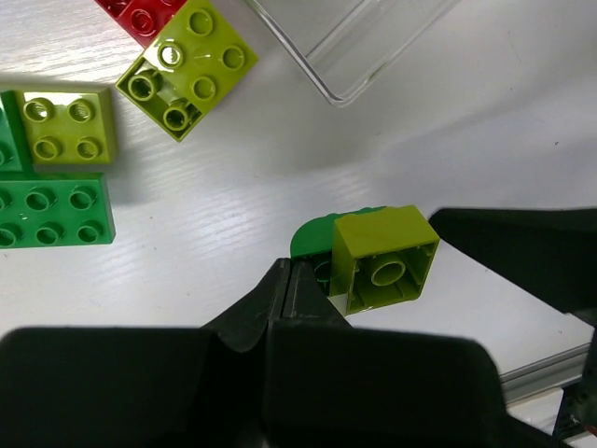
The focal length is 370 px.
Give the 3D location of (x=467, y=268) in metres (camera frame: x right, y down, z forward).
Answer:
(0.126, 0.031, 0.272)

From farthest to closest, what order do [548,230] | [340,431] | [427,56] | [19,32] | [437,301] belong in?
[437,301] > [427,56] > [19,32] > [548,230] > [340,431]

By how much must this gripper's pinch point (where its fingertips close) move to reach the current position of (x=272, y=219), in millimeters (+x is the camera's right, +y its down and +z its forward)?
(-9, -21, 70)

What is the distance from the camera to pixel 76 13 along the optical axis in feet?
0.506

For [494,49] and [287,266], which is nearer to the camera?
[287,266]

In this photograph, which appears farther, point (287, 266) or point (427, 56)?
point (427, 56)

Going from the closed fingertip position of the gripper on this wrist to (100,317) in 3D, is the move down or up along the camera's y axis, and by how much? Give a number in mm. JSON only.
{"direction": "down", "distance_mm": 39}

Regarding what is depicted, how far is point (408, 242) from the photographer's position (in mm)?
122

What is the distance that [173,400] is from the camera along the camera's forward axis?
0.040m

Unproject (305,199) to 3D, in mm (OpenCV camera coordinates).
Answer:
(4, -17, 218)

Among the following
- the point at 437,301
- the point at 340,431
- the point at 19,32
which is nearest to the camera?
the point at 340,431

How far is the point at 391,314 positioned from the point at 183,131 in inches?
7.99

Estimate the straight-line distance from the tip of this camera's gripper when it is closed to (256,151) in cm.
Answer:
7.7

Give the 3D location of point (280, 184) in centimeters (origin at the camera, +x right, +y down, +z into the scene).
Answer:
(-1.0, -2.5, 21.0)

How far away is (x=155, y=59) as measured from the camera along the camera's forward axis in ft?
0.441

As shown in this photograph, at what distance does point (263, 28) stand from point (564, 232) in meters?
0.151

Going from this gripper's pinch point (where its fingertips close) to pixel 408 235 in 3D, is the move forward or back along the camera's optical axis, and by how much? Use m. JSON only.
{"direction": "back", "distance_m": 0.025}

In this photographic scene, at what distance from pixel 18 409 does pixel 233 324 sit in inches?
2.05

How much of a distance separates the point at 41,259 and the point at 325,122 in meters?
0.173

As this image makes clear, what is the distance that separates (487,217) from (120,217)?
0.179 metres

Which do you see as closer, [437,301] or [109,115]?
[109,115]

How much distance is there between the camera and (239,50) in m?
0.136

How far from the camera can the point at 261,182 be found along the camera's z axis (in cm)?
20.7

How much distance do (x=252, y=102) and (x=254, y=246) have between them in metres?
0.085

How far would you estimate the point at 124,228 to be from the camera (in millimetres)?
202

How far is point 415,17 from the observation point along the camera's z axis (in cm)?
18.4

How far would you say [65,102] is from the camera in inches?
5.95
